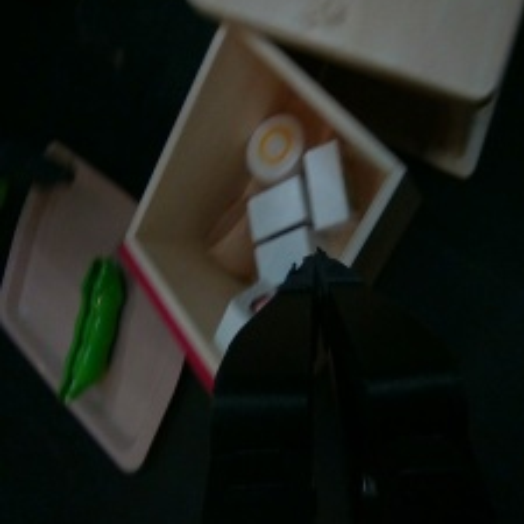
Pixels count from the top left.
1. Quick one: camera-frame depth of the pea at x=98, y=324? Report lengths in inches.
Looks like 11.8 inches.
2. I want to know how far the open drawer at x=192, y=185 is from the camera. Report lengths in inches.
About 9.1 inches.
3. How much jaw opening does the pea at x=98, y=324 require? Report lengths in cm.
Close to 3.2 centimeters.
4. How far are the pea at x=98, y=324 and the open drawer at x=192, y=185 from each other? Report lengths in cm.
They're about 14.3 centimeters apart.
